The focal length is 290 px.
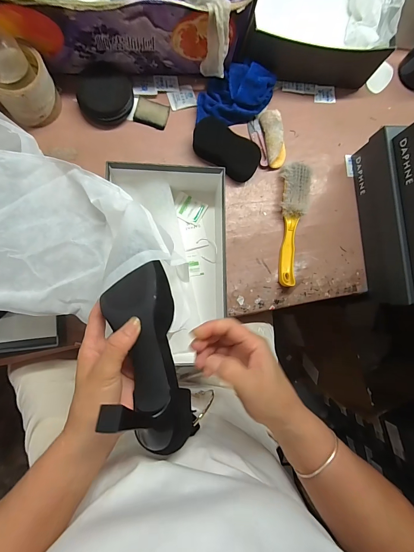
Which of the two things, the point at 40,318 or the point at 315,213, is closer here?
the point at 40,318

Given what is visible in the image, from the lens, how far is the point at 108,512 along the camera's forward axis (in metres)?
0.24

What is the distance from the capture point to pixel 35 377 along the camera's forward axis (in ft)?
1.60

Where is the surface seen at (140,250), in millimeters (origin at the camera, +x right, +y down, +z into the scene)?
(-73, -28, 315)

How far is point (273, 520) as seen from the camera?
8.56 inches

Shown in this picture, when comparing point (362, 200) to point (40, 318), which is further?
point (362, 200)

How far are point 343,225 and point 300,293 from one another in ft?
0.53

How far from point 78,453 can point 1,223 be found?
0.30 metres

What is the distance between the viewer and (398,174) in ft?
1.51

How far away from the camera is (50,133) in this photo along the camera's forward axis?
0.50 metres

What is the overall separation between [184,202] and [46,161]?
21.6cm

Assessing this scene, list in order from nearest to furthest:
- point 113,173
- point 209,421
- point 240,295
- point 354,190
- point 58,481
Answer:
point 58,481, point 209,421, point 113,173, point 240,295, point 354,190

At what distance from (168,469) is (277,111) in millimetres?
586

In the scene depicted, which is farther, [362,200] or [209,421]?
[362,200]

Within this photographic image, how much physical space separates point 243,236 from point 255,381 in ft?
1.01

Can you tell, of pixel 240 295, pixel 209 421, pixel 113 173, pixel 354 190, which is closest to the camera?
pixel 209 421

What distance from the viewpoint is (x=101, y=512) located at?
24.0 centimetres

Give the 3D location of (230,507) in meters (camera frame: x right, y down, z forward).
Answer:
(0.019, 0.184, 0.228)

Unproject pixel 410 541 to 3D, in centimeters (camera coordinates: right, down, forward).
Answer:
(19.9, 26.0, 28.1)

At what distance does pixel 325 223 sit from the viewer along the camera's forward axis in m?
0.55

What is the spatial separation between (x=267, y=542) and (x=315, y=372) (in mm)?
940

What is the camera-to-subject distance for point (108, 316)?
0.988 feet

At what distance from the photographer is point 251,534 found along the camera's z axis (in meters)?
0.21
